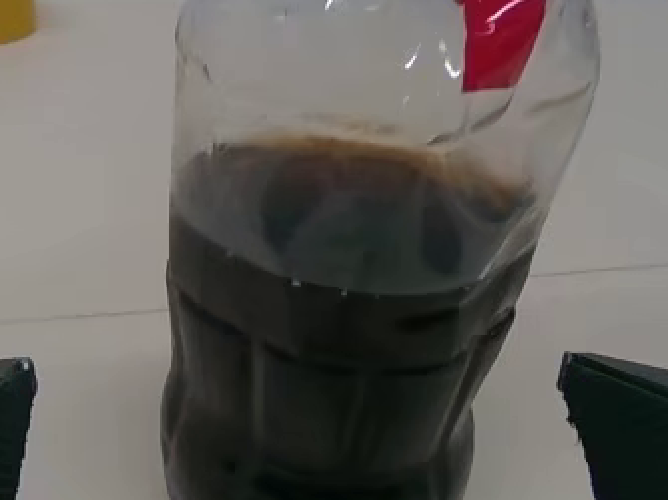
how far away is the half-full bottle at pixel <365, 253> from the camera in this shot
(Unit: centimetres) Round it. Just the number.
11
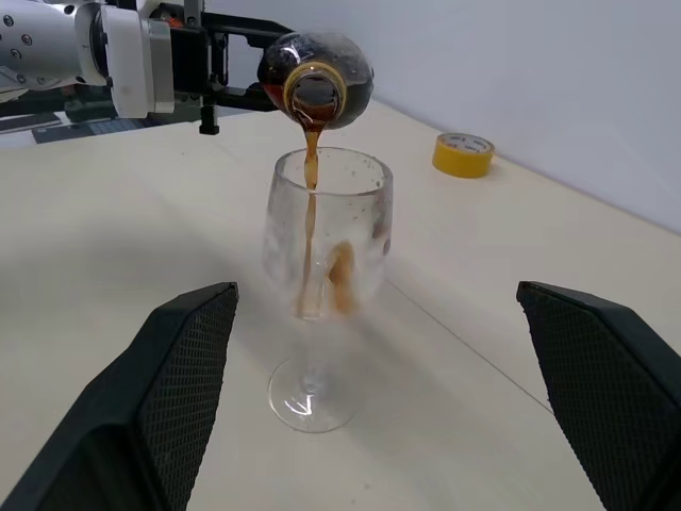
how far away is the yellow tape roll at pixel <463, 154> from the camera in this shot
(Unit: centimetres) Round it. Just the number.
59
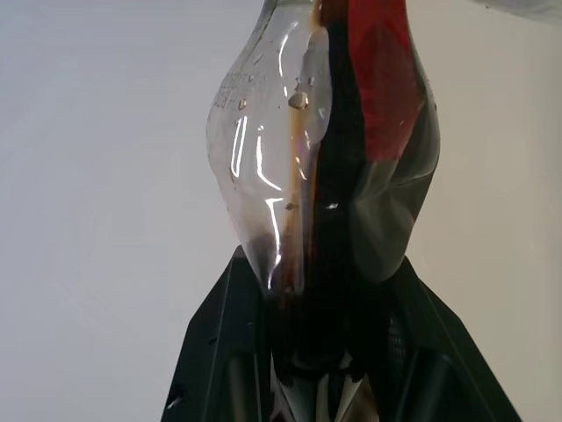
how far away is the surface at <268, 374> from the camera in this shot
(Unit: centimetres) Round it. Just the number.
7
